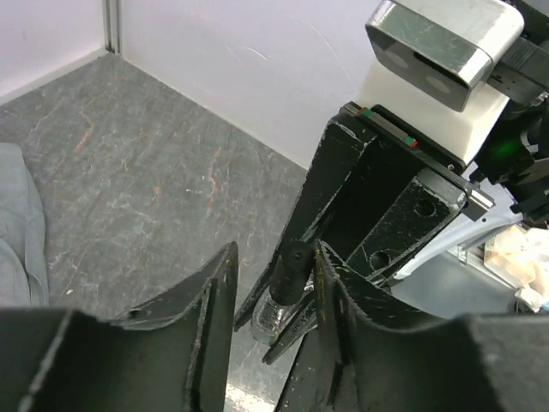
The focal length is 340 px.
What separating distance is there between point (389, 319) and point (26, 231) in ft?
1.859

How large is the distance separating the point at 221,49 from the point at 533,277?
0.910 metres

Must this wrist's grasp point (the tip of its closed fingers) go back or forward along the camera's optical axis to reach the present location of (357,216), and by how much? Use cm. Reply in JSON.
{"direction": "forward", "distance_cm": 2.9}

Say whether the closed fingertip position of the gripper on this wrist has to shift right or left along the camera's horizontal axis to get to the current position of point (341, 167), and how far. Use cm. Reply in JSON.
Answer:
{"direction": "right", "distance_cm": 3.0}

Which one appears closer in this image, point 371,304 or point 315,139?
point 371,304

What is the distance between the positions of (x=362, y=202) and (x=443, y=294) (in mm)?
680

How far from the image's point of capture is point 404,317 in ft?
0.235

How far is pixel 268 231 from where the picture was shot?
677 mm

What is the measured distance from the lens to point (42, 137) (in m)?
0.619

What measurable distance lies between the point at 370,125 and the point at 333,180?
29 millimetres

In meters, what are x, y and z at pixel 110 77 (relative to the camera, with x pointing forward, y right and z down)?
(0.764, -0.388, -0.297)

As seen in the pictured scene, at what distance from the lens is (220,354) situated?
100 mm

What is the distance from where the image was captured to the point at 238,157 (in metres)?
0.761

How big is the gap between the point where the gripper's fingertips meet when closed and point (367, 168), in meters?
0.058

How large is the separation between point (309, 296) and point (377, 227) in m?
0.048

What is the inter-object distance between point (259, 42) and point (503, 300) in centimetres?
81.1

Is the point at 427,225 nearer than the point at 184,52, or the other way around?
the point at 427,225

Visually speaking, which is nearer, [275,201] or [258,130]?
[275,201]

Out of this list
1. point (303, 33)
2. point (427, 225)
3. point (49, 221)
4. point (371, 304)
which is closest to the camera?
point (371, 304)

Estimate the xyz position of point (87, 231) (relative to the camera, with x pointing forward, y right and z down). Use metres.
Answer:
(0.551, -0.317, 0.040)

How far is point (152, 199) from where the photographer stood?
2.053ft

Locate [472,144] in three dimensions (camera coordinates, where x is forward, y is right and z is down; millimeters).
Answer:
(139, 81, -26)

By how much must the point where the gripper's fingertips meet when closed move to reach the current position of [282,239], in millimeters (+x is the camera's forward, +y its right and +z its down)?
(24, 3, -2)

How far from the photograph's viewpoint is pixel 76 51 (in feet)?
2.501

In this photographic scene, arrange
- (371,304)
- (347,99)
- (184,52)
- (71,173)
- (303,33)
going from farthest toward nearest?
(184,52), (347,99), (303,33), (71,173), (371,304)

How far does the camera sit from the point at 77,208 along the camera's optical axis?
56.6 centimetres

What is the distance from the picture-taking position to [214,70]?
0.789 metres
